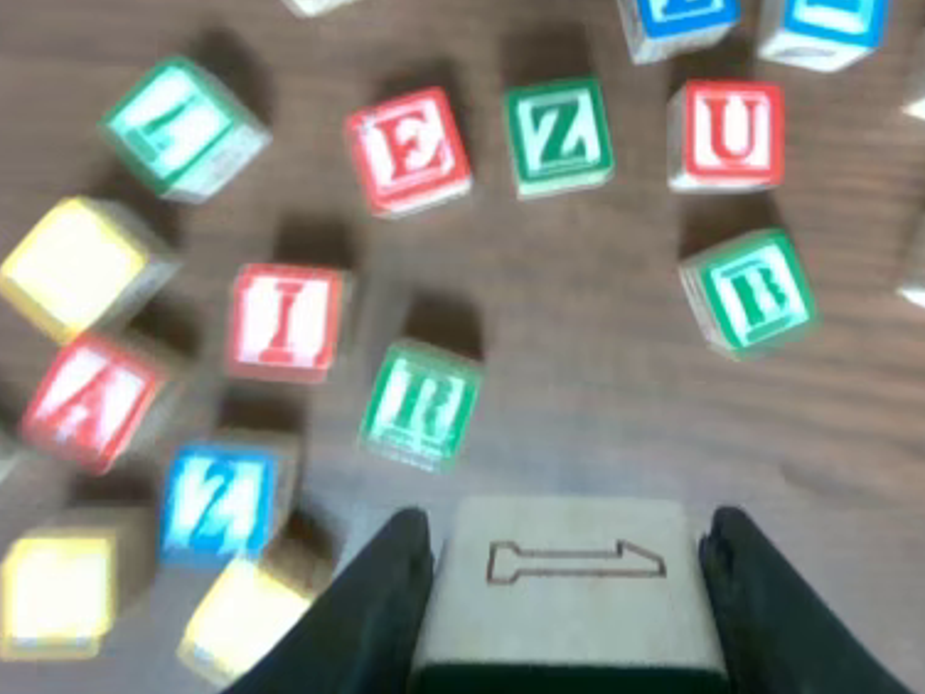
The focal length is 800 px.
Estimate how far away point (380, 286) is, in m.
0.27
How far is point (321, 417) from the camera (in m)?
0.27
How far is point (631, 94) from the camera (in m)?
0.28
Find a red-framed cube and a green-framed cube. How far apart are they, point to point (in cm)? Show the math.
Red-framed cube: at (409, 153), depth: about 24.2 cm
Green-framed cube: at (185, 134), depth: about 23.8 cm
Gap across the image: about 6.7 cm
Depth gap = 24.2 - 23.8 = 0.4 cm
Distance = sqrt(gap across the image^2 + depth gap^2) = sqrt(6.7^2 + 0.4^2) = 6.7 cm
